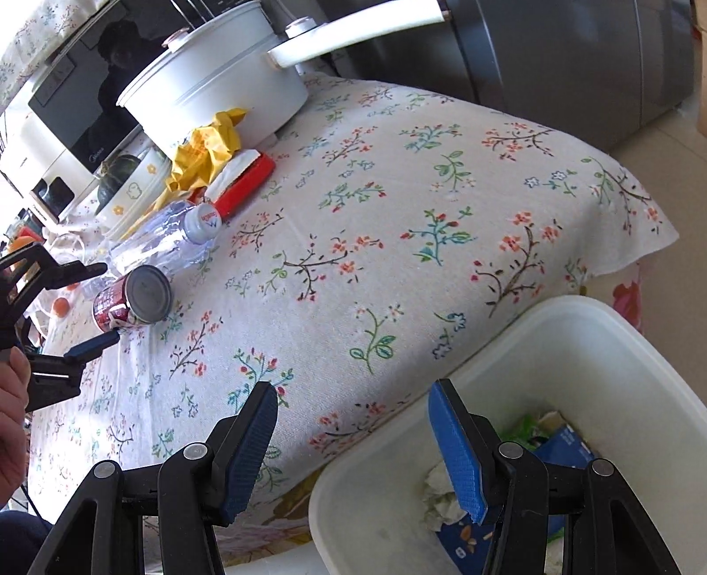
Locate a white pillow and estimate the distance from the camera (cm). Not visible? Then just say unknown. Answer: unknown
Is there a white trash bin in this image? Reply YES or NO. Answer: YES.
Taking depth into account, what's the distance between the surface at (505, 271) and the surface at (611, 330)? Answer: Around 8.9 cm.
